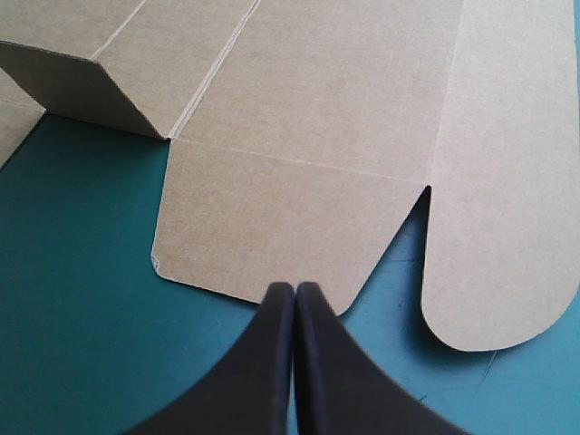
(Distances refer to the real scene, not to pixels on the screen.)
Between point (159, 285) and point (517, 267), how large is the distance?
0.678 feet

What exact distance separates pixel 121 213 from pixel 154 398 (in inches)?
4.47

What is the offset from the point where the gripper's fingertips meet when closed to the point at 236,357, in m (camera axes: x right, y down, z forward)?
(-0.011, -0.003, -0.041)

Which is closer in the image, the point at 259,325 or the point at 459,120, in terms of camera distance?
the point at 259,325

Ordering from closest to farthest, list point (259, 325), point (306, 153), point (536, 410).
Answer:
point (259, 325), point (536, 410), point (306, 153)

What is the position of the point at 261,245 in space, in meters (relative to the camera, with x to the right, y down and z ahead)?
(-0.016, 0.029, 0.269)

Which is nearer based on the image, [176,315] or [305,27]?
[176,315]

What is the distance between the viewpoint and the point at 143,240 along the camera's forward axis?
0.27 m

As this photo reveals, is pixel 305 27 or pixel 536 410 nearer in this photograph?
pixel 536 410

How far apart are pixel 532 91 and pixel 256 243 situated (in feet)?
0.79

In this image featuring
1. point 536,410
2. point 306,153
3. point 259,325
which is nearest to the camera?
point 259,325

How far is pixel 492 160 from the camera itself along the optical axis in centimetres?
30.3

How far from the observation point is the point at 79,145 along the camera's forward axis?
0.31 metres

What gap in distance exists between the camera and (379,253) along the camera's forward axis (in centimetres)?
26.5

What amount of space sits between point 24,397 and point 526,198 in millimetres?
305

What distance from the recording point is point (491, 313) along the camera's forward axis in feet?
0.81

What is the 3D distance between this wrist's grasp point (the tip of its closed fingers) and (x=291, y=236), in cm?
15.0

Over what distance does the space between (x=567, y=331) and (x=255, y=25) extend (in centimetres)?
31.4

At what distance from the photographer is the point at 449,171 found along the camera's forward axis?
29.8cm

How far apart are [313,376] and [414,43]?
35.1 cm

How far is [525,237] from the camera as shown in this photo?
0.889 feet

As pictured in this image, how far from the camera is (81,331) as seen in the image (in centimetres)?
24.4

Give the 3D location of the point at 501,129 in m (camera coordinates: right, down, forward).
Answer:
(0.150, -0.048, 0.319)

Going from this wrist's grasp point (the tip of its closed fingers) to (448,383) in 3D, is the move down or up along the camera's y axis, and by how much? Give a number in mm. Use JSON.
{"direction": "down", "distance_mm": 63}

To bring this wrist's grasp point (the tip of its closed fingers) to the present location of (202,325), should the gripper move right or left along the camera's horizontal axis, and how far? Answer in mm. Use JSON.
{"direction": "left", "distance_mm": 48}

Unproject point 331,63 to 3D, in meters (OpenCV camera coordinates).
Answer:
(0.034, -0.105, 0.357)

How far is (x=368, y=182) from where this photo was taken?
29.4 centimetres
